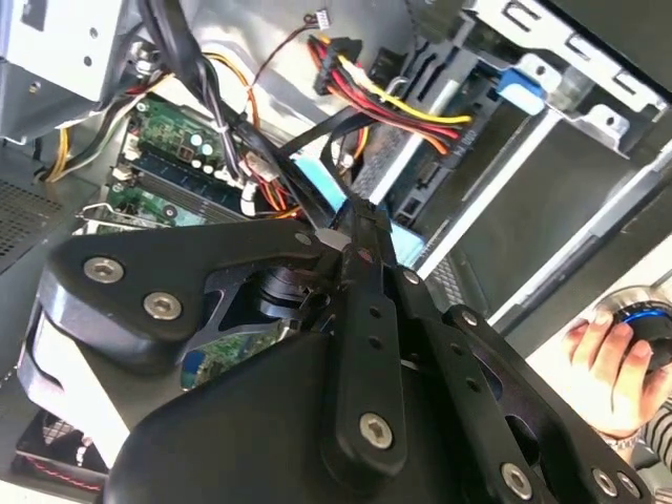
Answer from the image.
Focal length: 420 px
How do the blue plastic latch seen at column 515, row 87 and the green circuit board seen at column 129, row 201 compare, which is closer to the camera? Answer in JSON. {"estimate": "blue plastic latch"}
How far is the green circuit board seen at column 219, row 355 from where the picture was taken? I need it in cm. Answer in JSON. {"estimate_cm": 43}
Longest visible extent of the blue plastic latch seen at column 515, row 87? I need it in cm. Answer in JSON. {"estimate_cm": 2}
